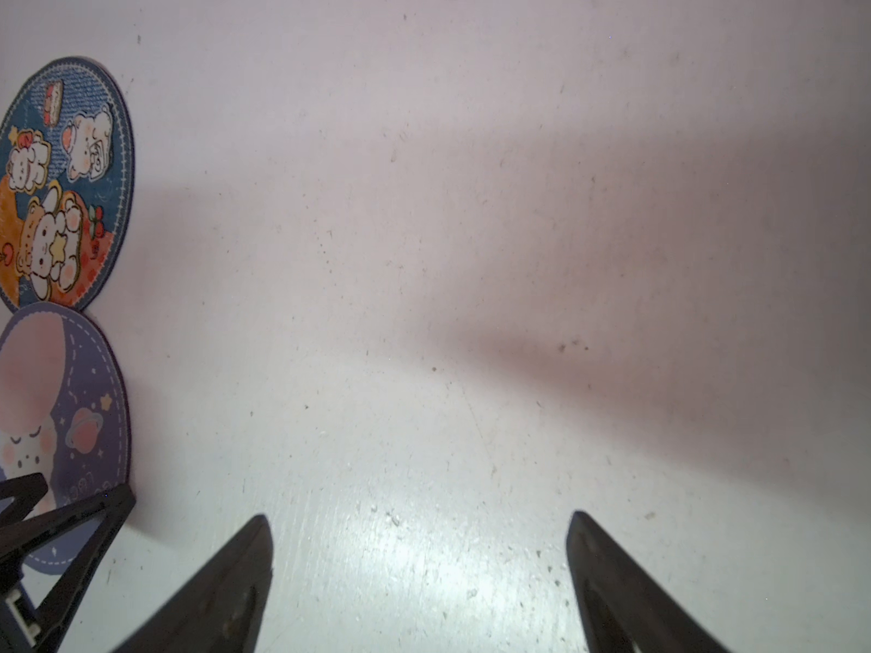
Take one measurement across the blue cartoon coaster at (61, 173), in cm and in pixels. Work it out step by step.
Actual size ≈ 16.9 cm
Opposite edges: (51, 301), (68, 57)
Size in the image = sqrt((68 - 51)^2 + (301 - 57)^2) = 245 px
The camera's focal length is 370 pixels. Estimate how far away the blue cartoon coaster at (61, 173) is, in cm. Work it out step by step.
Depth = focal length * actual size / size in the image = 370 * 16.9 / 245 = 25.5 cm
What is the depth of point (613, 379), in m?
0.14
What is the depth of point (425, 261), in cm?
16.7
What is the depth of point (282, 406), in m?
0.19
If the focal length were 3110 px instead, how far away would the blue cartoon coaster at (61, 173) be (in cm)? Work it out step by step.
Depth = focal length * actual size / size in the image = 3110 * 16.9 / 245 = 214.5 cm
